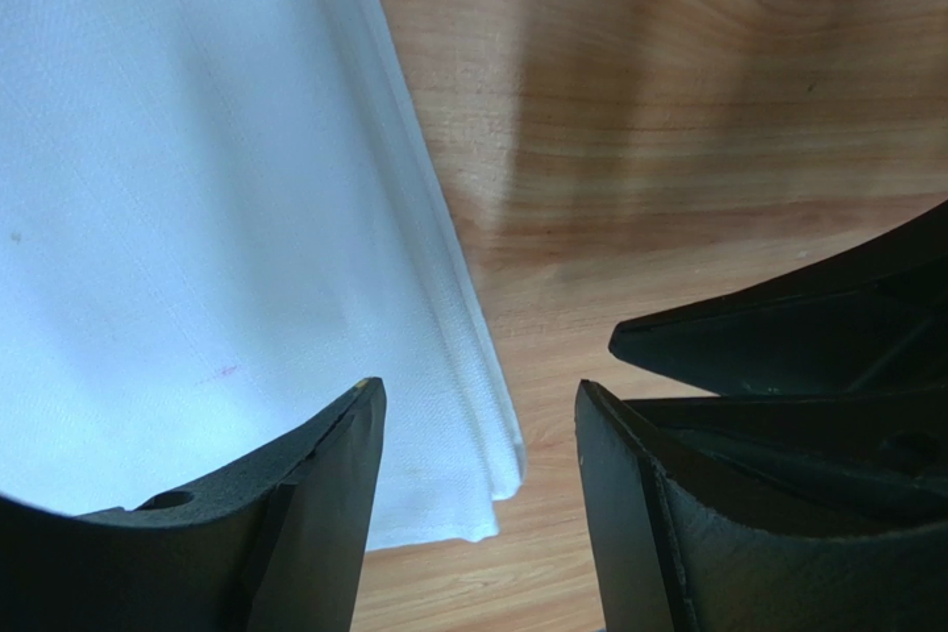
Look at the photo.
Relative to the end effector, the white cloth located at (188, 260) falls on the left.
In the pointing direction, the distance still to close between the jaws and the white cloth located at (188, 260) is 1 inch.
